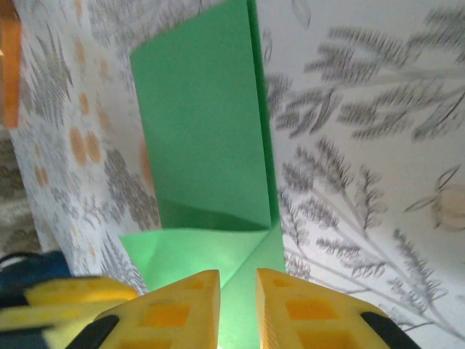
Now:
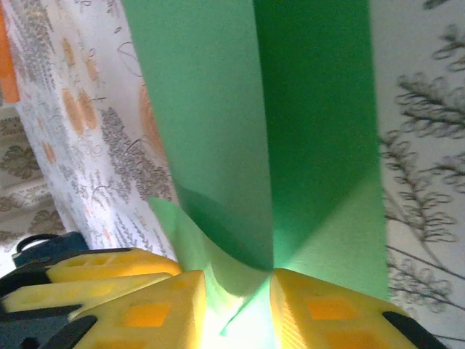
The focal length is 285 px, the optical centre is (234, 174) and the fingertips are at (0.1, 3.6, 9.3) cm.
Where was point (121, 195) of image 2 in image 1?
[114, 217]
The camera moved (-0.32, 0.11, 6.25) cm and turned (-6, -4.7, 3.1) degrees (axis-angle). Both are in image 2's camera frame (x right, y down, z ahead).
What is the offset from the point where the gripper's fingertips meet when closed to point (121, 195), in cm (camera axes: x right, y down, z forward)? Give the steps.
Same point in image 1: (114, 217)
Lens distortion: small
With the camera's turn undone = (114, 217) rotated by (6, 4.7, -3.1) degrees = (143, 192)
Shift in x = 143 − 121 = 22 px
Pixels from centre = 143 − 234 = -91 px
Depth = (focal length × move right − pixels from centre × move ahead) / shift = (285 × (-0.32) − (-91) × 6.25) / 22 = (-91.2 − (-568.75)) / 22 = 477.55 / 22 = 21.7 cm
Right of the camera = (x − centre x) × depth / focal length = (121 − 234) × 21.7 / 285 = -8.6 cm
Down from the camera = (y − centre y) × depth / focal length = (195 − 174) × 21.7 / 285 = 1.6 cm
Offset = (right, down, depth) − fingertips = (-8.6, 1.6, 21.7) − (0.1, 3.6, 9.3) = (-8.7, -2.0, 12.4) cm
Between the fingers? no
